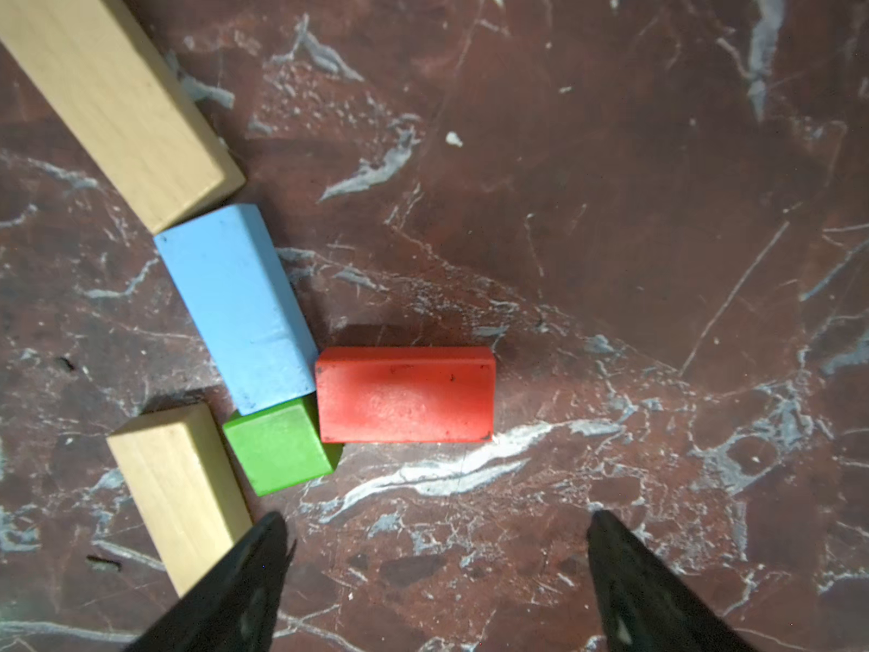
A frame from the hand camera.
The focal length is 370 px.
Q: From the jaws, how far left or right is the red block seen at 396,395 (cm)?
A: 1.5 centimetres to the left
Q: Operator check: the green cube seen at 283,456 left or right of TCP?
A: left
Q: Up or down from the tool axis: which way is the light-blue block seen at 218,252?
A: up
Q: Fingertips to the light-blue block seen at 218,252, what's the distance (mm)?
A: 99 millimetres
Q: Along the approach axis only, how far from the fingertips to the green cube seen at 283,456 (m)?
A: 0.033 metres
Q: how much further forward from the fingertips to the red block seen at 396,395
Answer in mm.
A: 39 millimetres
